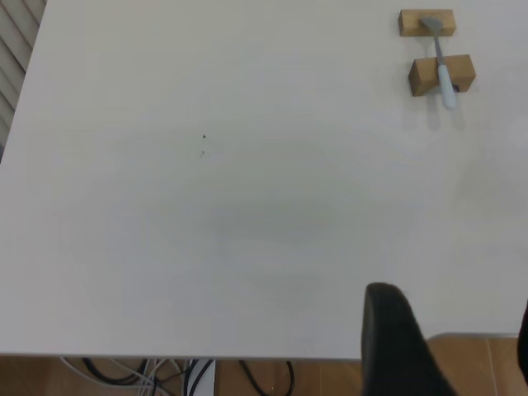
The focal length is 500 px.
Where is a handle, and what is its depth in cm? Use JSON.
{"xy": [446, 87], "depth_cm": 54.1}
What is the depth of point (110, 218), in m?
0.519
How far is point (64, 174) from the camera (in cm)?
54.1
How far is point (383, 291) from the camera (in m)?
0.117
